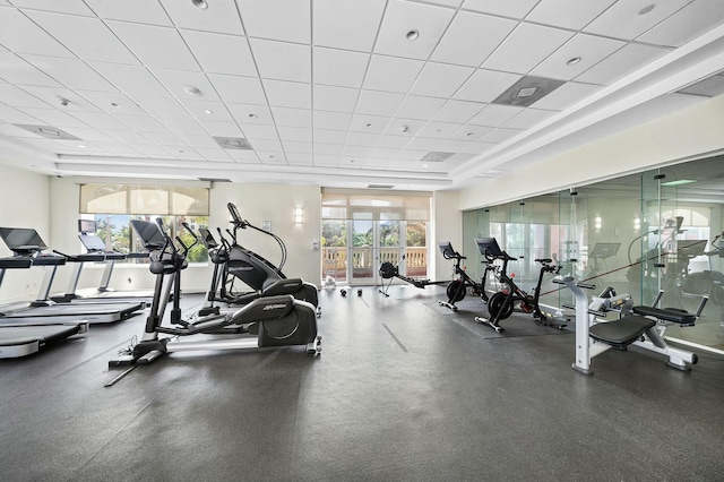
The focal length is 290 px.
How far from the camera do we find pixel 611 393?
2.38m

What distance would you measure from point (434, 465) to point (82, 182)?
9.03 meters

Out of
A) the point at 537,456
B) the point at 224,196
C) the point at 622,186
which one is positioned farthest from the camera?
the point at 224,196

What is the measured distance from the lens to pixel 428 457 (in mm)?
1666

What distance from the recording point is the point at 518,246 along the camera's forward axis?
6.42m

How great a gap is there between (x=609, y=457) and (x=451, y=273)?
699cm

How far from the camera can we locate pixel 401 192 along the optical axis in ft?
27.6

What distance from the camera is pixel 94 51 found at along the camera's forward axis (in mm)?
2697

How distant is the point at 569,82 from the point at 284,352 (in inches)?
173

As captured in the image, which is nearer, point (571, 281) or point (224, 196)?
point (571, 281)

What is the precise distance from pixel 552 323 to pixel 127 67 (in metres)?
6.26

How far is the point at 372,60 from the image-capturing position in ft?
9.30

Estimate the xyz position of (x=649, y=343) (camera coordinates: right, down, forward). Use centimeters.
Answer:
(324, 115, 322)

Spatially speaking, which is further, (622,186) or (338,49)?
(622,186)

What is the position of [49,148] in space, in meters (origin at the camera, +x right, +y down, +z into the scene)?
(-6.05, -1.78, 5.53)

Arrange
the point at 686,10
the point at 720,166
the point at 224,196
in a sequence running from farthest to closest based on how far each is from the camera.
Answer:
the point at 224,196 > the point at 720,166 > the point at 686,10

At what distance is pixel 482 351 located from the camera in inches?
131

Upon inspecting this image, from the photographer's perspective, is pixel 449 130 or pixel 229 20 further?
pixel 449 130

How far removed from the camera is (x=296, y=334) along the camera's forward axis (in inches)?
124

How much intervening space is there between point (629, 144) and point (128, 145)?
809 centimetres

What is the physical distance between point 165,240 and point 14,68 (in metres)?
2.29

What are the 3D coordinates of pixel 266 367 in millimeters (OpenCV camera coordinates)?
(-958, 1265, 2865)

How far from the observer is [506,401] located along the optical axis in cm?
226
